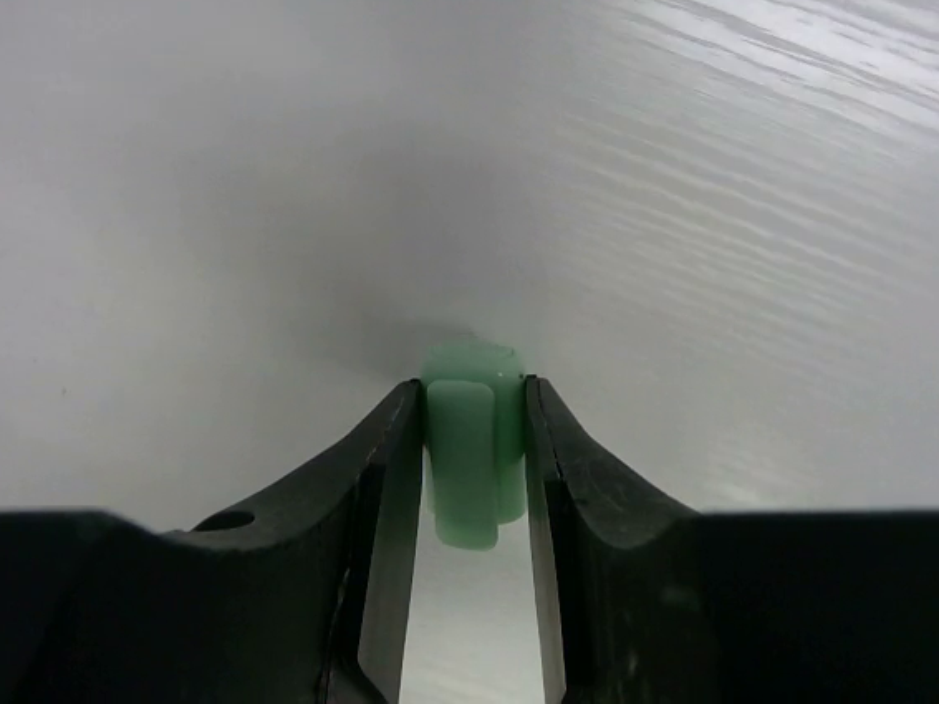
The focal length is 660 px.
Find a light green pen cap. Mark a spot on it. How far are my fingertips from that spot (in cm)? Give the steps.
Where the fingertips would meet: pixel (475, 396), depth ~ 14.9 cm
Light green pen cap: pixel (474, 380), depth ~ 13.6 cm
Ahead = object depth - fingertip depth = 13.6 - 14.9 = -1.3 cm
Right of the fingertips ~ 0.0 cm
Down from the fingertips ~ -0.5 cm
Total distance = sqrt(ahead**2 + right**2 + down**2) = sqrt((-1.3)**2 + 0.0**2 + (-0.5)**2) = 1.4 cm
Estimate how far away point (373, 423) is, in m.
0.114
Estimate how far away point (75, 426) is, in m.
0.188
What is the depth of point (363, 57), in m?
0.155
